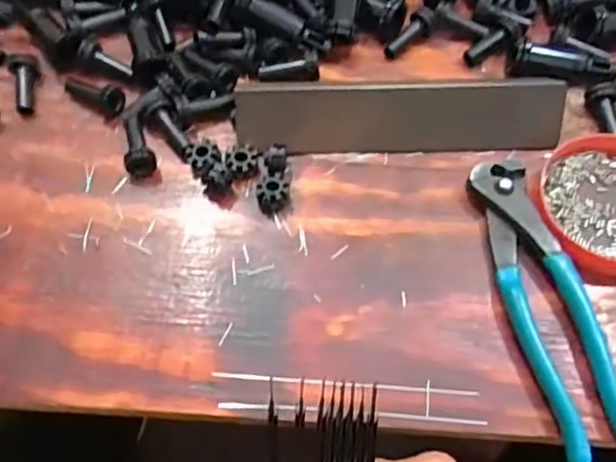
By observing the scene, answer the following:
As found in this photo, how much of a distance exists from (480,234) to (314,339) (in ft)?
0.362

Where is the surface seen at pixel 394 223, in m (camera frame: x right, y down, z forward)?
(0.049, -0.004, 0.356)

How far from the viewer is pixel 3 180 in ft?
1.199

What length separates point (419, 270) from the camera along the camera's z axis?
340 millimetres

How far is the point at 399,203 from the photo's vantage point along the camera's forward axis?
36.2 centimetres

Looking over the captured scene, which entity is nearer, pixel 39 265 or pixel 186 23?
pixel 39 265

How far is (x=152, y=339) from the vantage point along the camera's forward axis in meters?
0.322

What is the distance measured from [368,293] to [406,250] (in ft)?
0.111

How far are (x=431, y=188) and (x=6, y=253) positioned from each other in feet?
0.790

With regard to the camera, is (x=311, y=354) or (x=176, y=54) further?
(x=176, y=54)

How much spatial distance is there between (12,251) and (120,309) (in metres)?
0.071

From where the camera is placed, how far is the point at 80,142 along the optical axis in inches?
14.88

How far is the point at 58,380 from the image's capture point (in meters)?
0.310

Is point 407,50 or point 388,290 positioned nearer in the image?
point 388,290

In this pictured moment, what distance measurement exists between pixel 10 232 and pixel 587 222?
0.322m

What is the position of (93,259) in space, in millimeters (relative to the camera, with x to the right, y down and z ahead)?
(-117, 16, 342)

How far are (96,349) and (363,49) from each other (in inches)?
9.91

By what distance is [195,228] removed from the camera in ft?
1.154

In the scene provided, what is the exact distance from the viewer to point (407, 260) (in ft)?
1.126

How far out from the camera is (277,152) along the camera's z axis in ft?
1.165

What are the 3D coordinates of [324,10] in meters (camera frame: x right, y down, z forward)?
(0.011, -0.143, 0.410)
